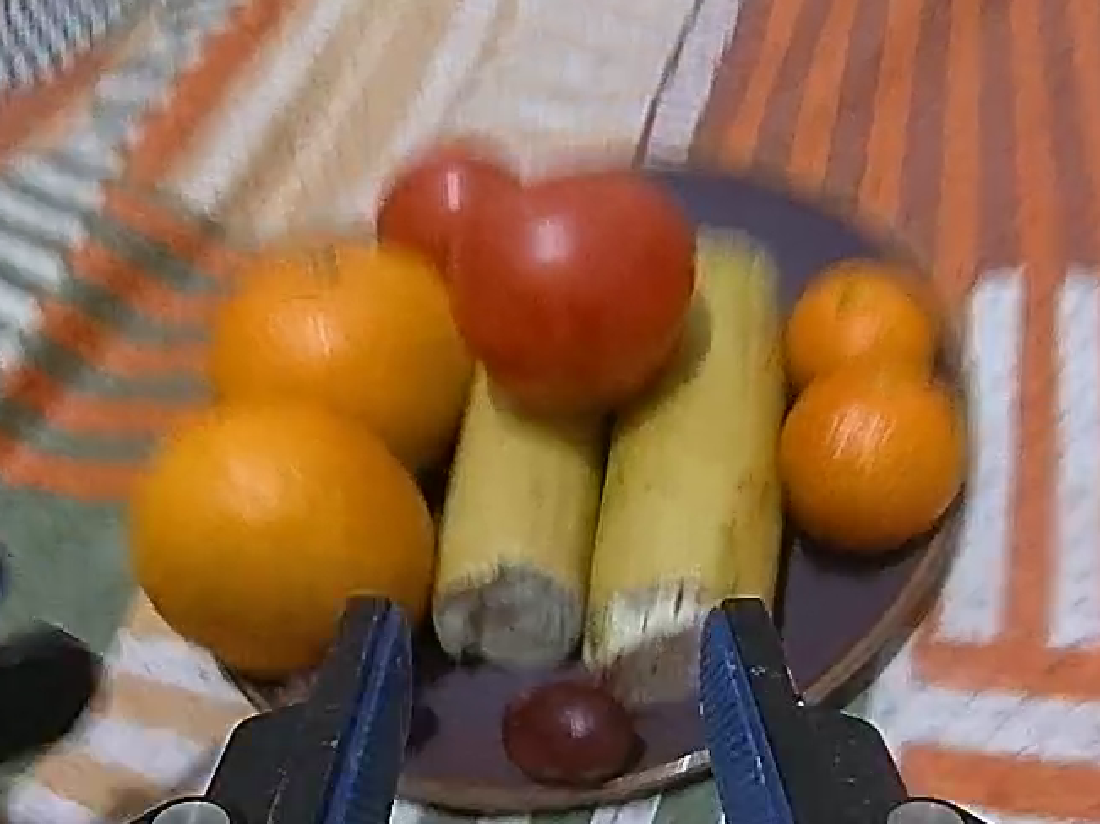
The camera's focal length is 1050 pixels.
Report the depth value at the dark round plate near x=891, y=612. A rough figure will do. Reply in plain English. -> The dark round plate near x=891, y=612 sits 19 cm from the camera.
Does the small dark plum near x=566, y=726 measure wider than 6 cm across? -> nope
How far away does the small dark plum near x=566, y=726 sit from the point where this was shot? A rough figure will do. Reply in plain English. -> From the viewpoint of this photo, the small dark plum near x=566, y=726 is 18 cm away.
